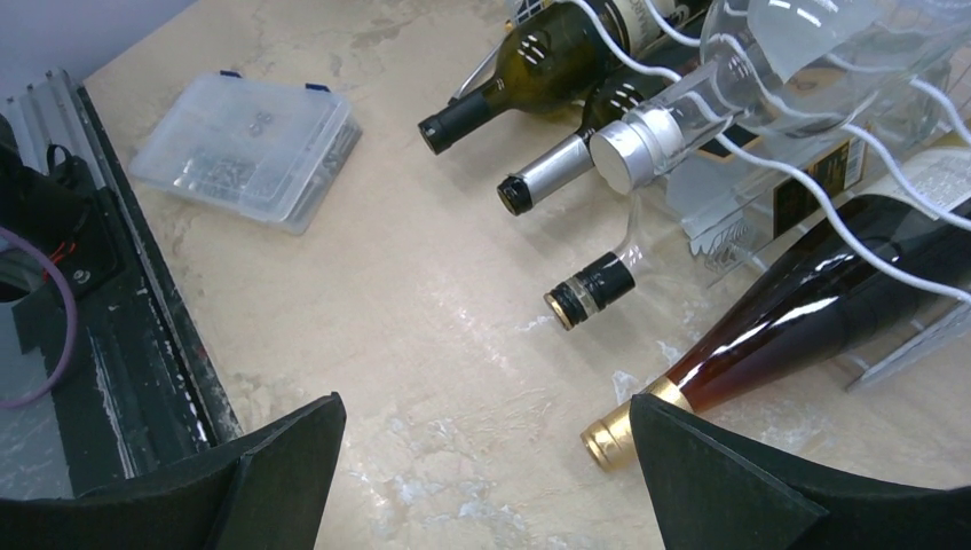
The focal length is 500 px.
Question: lateral offset of the pale label at 939,166 from the gripper fingers (inches)?
Answer: 9.9 in to the right

Question: In 3D, how far are the fingertips from the dark bottle at 629,86 (inches)?
Answer: Approx. 11.6 in

Question: L/R offset to the wine bottle at 823,303 from the tips (inches)?
Answer: 7.3 in to the right

